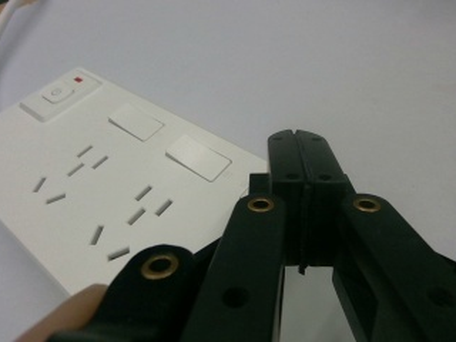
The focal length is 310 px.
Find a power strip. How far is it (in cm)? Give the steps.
Position in the image: (104, 180)
Endpoints: (27, 247), (169, 113)
Size in the image = sqrt((169 - 27)^2 + (247 - 113)^2) = 195 px
Real size ≈ 8.2 cm
Depth = focal length * real size / size in the image = 310 * 8.2 / 195 = 13.0 cm
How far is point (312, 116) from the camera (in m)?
0.185
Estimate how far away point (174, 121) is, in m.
0.154
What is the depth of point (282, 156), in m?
0.101
